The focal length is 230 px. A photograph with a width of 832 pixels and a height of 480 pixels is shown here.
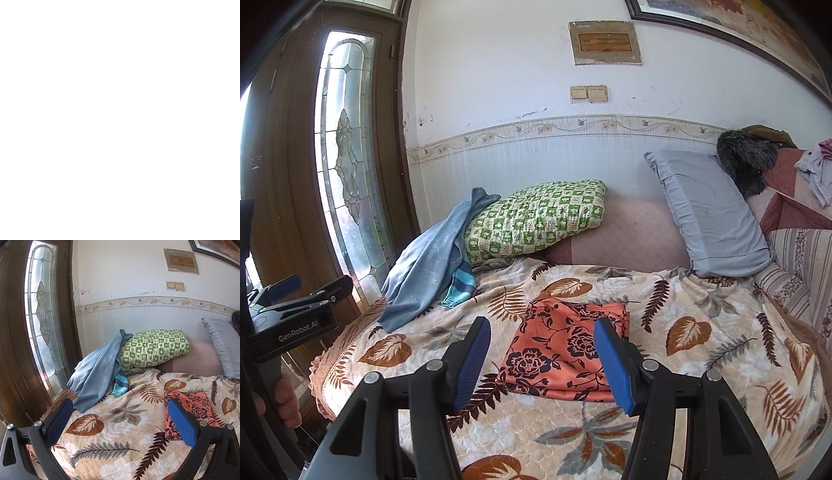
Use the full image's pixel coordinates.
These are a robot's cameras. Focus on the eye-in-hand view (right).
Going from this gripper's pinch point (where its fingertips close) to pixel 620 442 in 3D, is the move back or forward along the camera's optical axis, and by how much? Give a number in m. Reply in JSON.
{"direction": "forward", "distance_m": 0.122}

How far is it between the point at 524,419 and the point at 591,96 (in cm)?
118.0

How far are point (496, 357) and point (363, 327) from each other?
17.68 inches

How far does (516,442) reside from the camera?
0.891ft

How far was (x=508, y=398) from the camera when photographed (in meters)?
0.354

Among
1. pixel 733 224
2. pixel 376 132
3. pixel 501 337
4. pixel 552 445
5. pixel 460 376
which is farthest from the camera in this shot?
pixel 376 132

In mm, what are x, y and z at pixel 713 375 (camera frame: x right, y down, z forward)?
(70, 47, 63)

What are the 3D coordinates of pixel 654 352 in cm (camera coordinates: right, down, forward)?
(25.3, 20.6, 42.7)

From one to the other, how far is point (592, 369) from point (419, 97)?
1.594 meters

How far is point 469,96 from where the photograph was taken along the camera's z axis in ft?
3.100

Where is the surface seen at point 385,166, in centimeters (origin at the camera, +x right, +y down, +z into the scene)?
(-84.2, -51.1, 95.5)

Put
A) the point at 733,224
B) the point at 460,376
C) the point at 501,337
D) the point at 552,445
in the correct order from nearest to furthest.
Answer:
1. the point at 460,376
2. the point at 552,445
3. the point at 501,337
4. the point at 733,224

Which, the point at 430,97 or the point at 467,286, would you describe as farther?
the point at 430,97

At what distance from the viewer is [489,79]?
0.885m

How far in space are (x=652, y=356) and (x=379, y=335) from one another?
69.1 cm

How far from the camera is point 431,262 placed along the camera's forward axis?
700 mm

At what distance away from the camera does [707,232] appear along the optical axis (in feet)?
1.920

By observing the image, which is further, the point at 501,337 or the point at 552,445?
the point at 501,337

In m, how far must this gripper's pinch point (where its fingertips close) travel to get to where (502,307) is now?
0.512

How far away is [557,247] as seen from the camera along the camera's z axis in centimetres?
83.8

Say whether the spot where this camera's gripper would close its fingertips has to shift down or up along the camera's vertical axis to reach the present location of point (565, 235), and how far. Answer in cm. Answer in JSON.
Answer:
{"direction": "up", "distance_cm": 11.9}

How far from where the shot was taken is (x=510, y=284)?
72.0 centimetres

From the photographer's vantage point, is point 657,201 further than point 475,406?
Yes

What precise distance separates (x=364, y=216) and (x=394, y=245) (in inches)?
10.37

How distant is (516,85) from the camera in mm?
880

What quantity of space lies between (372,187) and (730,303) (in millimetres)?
1571

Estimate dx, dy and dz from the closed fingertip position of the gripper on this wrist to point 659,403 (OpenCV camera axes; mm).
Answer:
(40, 13, -71)
